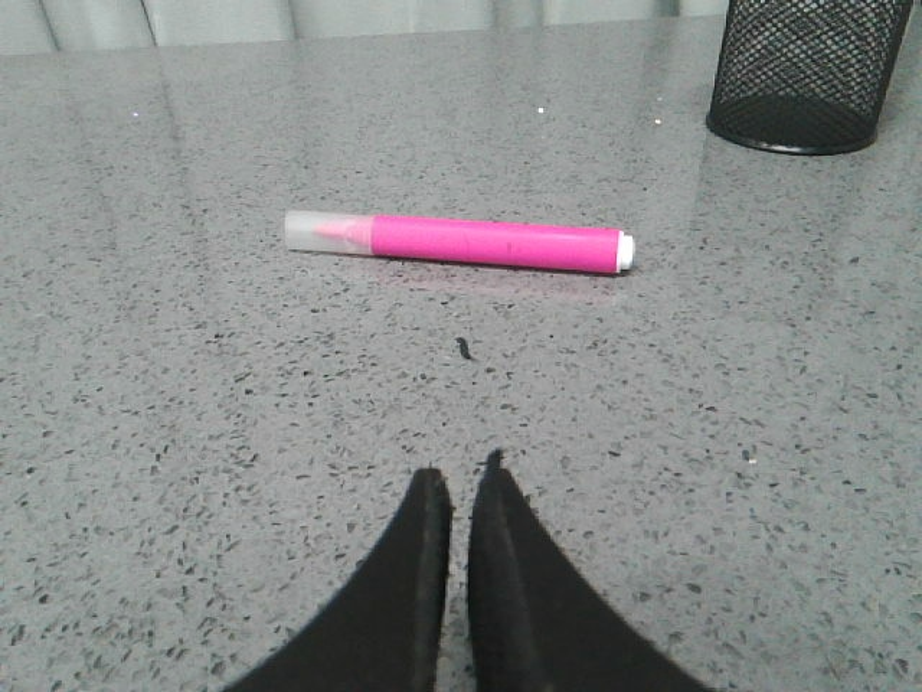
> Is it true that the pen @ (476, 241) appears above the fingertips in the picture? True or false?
True
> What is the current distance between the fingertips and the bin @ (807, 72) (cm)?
31.0 cm
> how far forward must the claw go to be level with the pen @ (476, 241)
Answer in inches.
6.1 in
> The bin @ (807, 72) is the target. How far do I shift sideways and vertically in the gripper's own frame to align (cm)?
16.6 cm to the right and 6.1 cm up
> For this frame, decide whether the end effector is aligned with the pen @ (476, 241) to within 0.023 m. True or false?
True
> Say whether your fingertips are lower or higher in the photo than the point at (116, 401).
Lower
